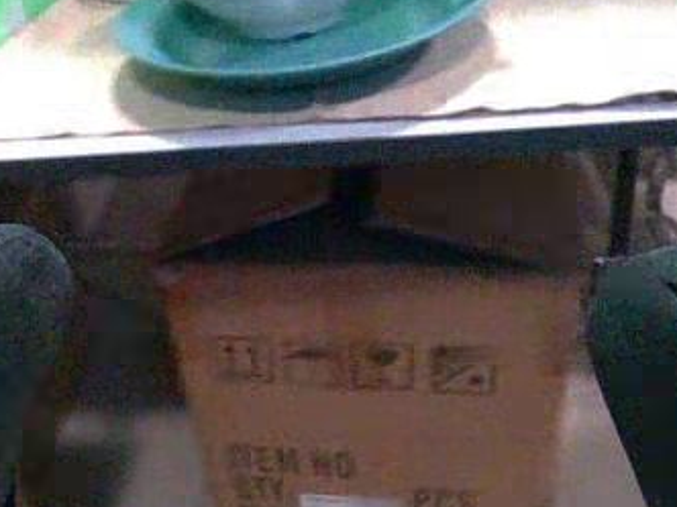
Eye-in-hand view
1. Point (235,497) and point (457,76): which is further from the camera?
Point (235,497), by depth.
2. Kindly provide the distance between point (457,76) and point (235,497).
Best guess: 54 cm.
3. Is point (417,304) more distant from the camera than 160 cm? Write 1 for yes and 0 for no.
0
